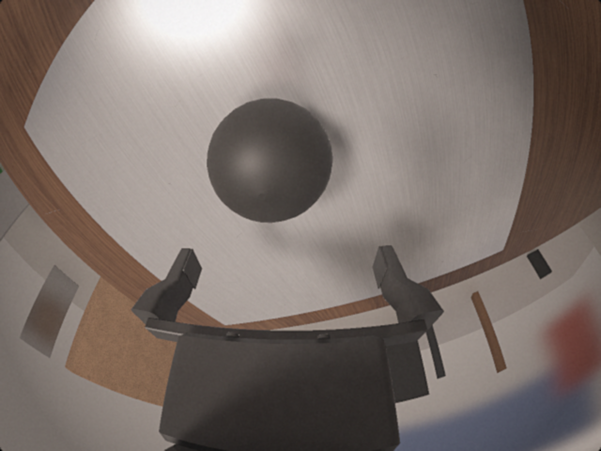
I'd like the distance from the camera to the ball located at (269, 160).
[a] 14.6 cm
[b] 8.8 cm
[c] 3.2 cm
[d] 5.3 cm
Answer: b
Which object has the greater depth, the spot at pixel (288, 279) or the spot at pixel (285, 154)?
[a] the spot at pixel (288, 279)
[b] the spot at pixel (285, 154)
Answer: a
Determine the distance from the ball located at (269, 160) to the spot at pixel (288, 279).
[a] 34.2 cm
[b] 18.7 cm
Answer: b
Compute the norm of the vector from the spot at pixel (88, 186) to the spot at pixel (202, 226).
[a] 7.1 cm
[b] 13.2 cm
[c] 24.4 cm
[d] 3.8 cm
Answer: b
